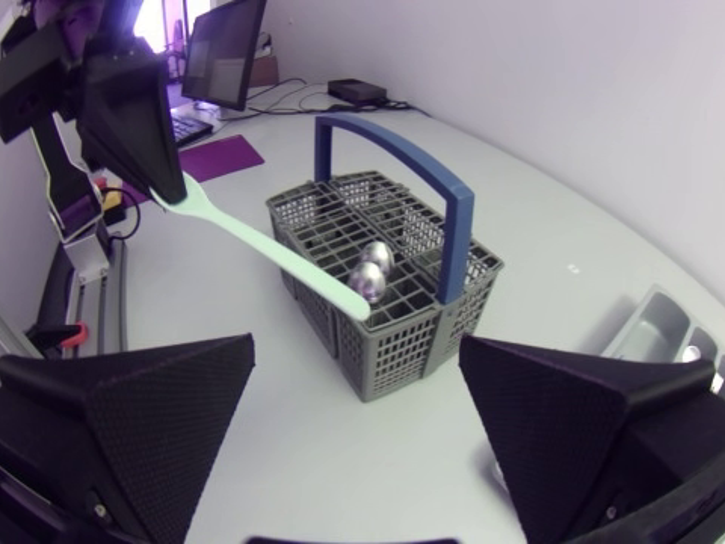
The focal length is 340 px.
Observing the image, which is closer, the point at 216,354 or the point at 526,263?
the point at 216,354

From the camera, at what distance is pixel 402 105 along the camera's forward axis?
3.460ft

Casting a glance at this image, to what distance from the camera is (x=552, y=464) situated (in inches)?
2.19

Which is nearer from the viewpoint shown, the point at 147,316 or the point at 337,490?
the point at 337,490

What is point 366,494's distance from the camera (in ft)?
0.82

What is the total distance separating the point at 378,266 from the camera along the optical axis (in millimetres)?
251

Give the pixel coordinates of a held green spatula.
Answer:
(269, 241)

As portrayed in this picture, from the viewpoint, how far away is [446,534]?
0.22 metres

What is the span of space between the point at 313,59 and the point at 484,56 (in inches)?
44.89

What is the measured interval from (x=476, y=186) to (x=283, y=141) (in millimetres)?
501

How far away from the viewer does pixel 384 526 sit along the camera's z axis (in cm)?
22.8

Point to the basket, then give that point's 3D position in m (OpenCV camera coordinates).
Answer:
[390,358], at (0.022, 0.070, 0.271)

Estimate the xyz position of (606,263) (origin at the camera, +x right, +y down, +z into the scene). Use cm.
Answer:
(41.2, -0.9, 47.5)

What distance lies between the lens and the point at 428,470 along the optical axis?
26.6 cm

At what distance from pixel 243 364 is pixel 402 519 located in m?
0.24

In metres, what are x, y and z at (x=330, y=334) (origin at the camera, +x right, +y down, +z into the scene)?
(-0.031, 0.060, 0.324)

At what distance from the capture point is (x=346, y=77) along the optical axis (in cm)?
134.5

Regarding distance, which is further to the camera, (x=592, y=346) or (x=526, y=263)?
(x=526, y=263)

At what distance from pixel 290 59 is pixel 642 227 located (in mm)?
2017
